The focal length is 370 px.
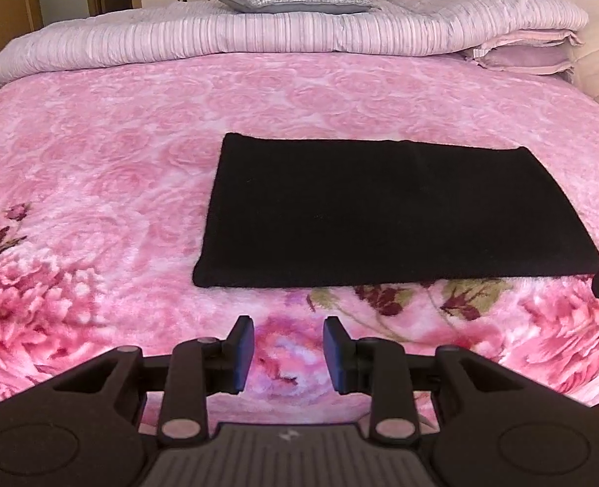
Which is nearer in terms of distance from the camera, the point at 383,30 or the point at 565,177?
the point at 565,177

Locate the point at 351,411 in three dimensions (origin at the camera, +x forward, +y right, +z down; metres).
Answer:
(0.248, 0.039, 0.123)

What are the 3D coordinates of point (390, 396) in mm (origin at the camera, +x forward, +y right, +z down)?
(73, 20, 33)

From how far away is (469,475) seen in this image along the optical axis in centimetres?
4.6

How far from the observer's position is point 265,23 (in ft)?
2.724

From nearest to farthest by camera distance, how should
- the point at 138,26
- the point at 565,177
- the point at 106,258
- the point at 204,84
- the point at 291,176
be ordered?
the point at 106,258 → the point at 291,176 → the point at 565,177 → the point at 204,84 → the point at 138,26

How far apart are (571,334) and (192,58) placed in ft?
3.263

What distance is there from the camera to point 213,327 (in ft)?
0.946

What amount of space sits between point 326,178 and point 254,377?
23.0cm

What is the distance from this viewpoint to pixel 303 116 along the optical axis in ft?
2.002

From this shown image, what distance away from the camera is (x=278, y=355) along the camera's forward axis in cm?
27.7

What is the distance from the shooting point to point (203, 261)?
306 millimetres

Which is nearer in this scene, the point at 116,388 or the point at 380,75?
the point at 116,388

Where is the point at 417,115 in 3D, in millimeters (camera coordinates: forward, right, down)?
(630, 222, -238)

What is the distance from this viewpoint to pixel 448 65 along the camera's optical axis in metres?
0.893

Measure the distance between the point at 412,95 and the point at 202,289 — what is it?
0.619 m

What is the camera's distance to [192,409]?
66 millimetres

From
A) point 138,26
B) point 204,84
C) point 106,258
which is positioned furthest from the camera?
point 138,26

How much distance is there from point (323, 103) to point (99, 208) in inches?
17.52

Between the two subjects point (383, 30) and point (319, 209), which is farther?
point (383, 30)

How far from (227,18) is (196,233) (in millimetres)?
749

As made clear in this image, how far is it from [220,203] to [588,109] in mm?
1096

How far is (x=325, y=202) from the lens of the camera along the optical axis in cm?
37.3
